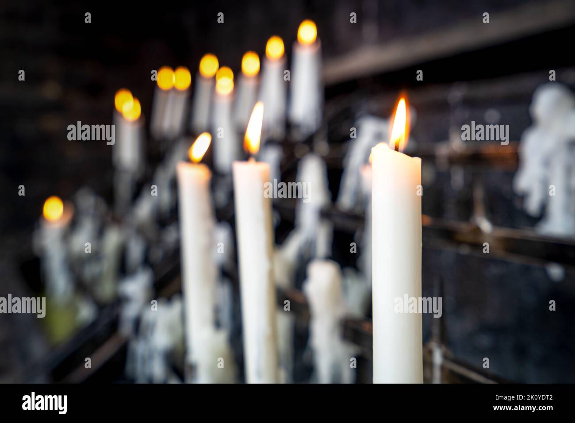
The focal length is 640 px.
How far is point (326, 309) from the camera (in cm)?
42.7
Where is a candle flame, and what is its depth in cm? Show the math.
Position in the image: (400, 126)
Edge pixels: (397, 151), (403, 97)
Apparent size = sqrt((403 - 397)^2 + (151 - 97)^2) = 54 px
Actual size ≈ 2.5 cm
Distance from the camera = focal length * actual size / apparent size = 640 * 2.5 / 54 = 29.6 cm
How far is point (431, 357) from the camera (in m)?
0.356
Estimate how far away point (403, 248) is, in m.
0.275
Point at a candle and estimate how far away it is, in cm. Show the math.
Position in the image: (396, 257)
Edge pixels: (396, 382), (401, 98)
Apparent size = sqrt((401 - 396)^2 + (382 - 98)^2) = 284 px
Actual size ≈ 12.2 cm
Distance from the camera = focal length * actual size / apparent size = 640 * 12.2 / 284 = 27.5 cm
